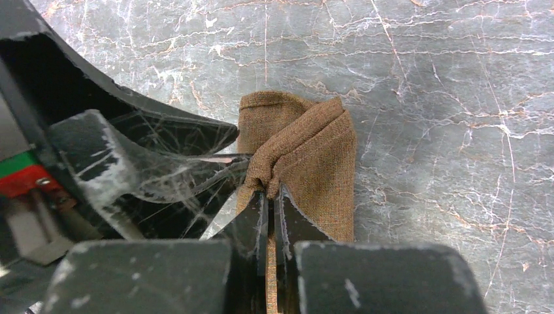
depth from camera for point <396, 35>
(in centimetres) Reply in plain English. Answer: Point <396, 35> has a depth from the camera of 17.6 centimetres.
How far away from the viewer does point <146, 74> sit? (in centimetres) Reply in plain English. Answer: The camera sees point <146, 74> at a depth of 26.0 centimetres.
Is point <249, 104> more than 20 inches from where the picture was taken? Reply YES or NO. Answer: NO
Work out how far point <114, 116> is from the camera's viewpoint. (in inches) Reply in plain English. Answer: Point <114, 116> lies at roughly 4.3 inches from the camera.
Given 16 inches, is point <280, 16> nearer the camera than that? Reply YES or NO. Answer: YES
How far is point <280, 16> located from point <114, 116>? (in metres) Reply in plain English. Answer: The estimated distance from point <114, 116> to point <280, 16> is 0.148 metres.
